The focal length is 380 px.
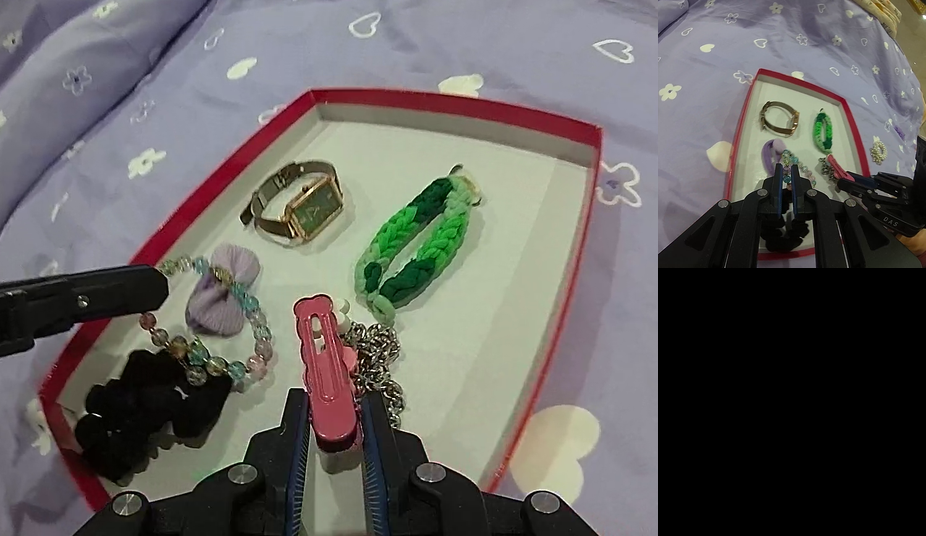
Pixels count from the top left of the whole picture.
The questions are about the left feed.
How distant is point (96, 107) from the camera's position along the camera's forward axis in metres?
0.457

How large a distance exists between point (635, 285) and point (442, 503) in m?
0.141

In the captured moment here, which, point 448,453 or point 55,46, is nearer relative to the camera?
point 448,453

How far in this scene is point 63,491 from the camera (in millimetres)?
150

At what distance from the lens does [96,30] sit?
1.374ft

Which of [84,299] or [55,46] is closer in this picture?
[84,299]

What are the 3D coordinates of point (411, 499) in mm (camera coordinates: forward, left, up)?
(69, -18, -49)

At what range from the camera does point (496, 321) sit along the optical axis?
14.5 cm

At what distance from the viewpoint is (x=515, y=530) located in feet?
0.187

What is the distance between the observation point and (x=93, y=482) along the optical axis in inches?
5.10

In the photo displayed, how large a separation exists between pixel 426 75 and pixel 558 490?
0.300 m

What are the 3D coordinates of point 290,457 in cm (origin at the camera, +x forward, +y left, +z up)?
(8.3, 0.9, -4.5)

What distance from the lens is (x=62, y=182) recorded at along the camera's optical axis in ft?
1.280

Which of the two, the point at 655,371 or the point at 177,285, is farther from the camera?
the point at 177,285

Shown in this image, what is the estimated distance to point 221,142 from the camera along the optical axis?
30.0cm

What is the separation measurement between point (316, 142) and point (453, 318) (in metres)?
0.171

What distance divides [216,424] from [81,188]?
0.343m
